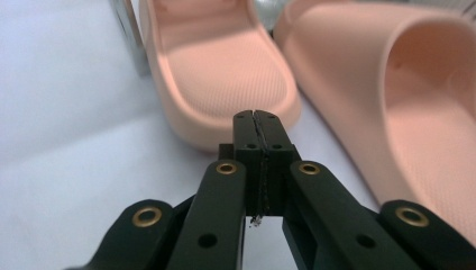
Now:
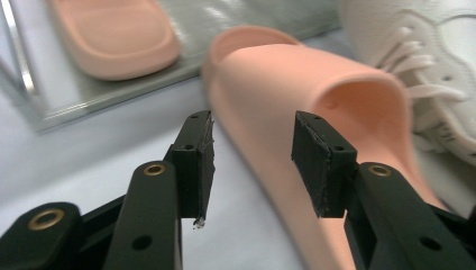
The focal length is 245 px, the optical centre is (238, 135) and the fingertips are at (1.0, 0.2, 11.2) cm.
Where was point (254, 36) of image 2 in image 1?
[325, 2]
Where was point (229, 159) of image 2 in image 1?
[310, 121]
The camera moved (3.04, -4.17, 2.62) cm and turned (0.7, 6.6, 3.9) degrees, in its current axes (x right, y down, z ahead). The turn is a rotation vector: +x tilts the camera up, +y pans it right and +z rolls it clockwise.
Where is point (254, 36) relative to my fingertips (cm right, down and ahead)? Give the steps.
Match in image 1: (325, 2)
Lens distortion: small
With the camera's turn undone = (325, 2) rotated by (-0.7, -6.6, -3.9) degrees = (285, 5)
Shift in x = 285 - 254 = 31 px
Pixels from centre = 285 - 238 = 47 px
Depth = (focal length * move right - pixels from centre * move ahead) / shift = (245 * 3.04 - 47 * 2.62) / 31 = (744.8 - 123.14) / 31 = 621.66 / 31 = 20.1 cm
Right of the camera = (x - centre x) * depth / focal length = (254 - 238) * 20.1 / 245 = 1.3 cm
Down from the camera = (y - centre y) * depth / focal length = (36 - 135) * 20.1 / 245 = -8.1 cm
Offset = (right, down, depth) - fingertips = (1.3, -8.1, 20.1) - (1.0, 0.2, 11.2) = (0.3, -8.3, 8.9) cm
Between the fingers? no
